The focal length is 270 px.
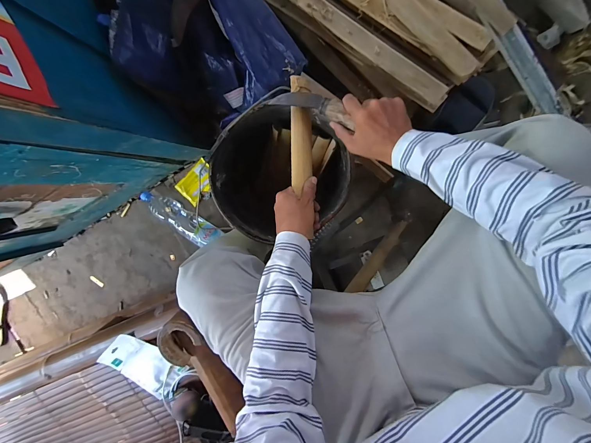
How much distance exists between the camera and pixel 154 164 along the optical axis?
29.63 inches

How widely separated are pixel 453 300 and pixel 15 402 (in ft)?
3.813

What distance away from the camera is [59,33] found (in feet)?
1.458

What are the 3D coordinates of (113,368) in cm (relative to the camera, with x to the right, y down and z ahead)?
(-46.9, 37.9, 68.5)

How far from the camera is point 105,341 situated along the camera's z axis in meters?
0.653

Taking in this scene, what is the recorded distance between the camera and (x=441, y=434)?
287 millimetres

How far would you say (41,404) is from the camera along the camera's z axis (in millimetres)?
721

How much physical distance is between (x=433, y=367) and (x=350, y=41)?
66.2cm

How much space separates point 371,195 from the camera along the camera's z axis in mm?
881

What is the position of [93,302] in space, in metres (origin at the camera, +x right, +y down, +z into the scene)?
(-0.803, 0.324, 1.057)

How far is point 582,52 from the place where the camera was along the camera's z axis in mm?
766

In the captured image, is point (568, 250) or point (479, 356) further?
point (479, 356)

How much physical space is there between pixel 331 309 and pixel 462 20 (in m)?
0.656

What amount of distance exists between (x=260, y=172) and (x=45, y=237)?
0.710 m

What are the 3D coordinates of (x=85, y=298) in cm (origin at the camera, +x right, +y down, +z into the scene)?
(-82.9, 30.3, 105.0)

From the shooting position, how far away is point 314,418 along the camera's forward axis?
14.00 inches

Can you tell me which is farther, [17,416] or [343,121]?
[17,416]

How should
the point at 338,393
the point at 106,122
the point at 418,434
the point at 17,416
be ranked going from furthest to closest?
the point at 17,416
the point at 106,122
the point at 338,393
the point at 418,434

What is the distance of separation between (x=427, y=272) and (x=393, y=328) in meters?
0.101

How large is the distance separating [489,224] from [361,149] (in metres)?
0.206

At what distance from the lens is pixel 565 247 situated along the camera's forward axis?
26.5cm

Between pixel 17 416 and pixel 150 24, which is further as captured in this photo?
pixel 17 416

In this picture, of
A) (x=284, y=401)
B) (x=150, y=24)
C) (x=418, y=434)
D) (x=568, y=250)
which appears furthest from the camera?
(x=150, y=24)
